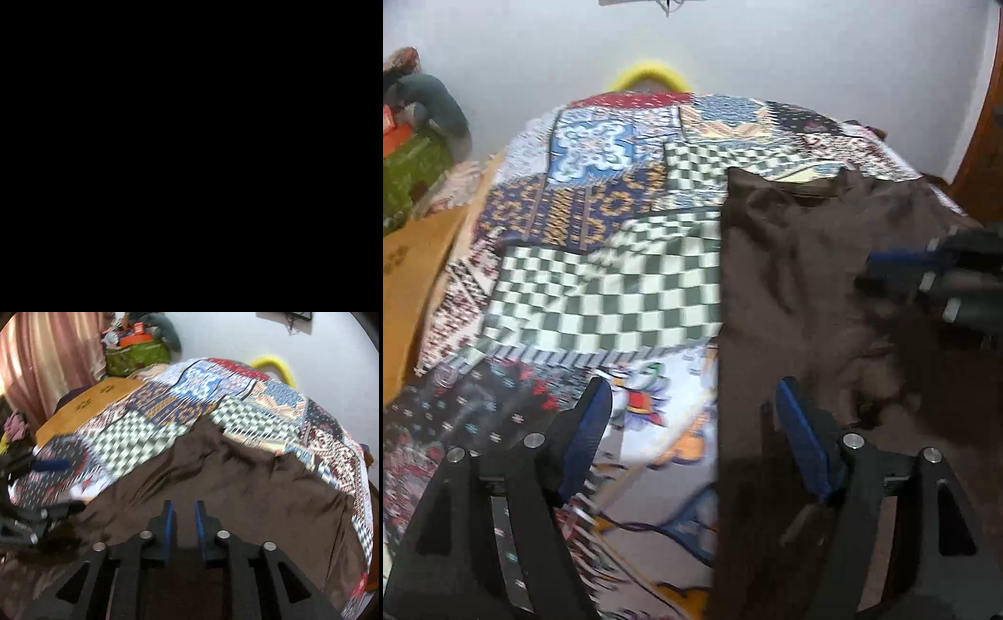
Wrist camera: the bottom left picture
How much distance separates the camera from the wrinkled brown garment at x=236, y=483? 16.2 centimeters
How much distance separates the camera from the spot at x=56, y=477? 20.6 centimeters
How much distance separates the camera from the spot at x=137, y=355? 99.0 centimeters
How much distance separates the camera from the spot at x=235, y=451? 18.3 centimeters
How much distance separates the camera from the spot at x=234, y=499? 14.8 centimeters
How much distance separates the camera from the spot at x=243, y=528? 12.7 centimeters
